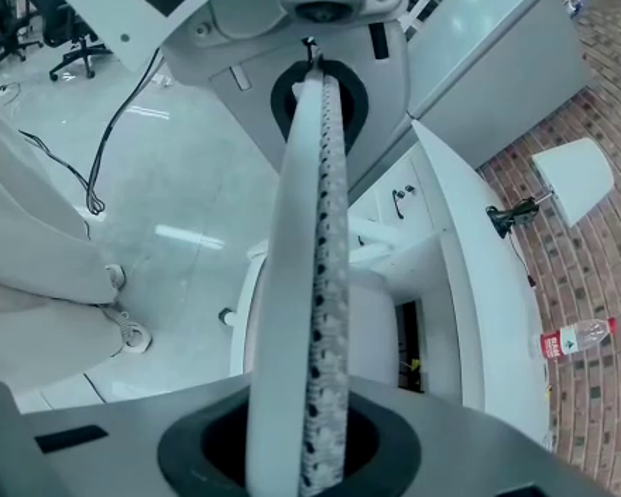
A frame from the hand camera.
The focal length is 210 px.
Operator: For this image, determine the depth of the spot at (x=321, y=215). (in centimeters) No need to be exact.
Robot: ~8 centimeters
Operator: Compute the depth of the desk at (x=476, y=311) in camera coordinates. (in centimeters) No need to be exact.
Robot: ~31 centimeters
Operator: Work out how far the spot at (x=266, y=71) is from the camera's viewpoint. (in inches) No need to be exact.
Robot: ~3 inches
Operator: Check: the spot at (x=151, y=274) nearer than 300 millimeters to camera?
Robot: Nope
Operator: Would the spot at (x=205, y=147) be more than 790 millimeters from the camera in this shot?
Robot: Yep
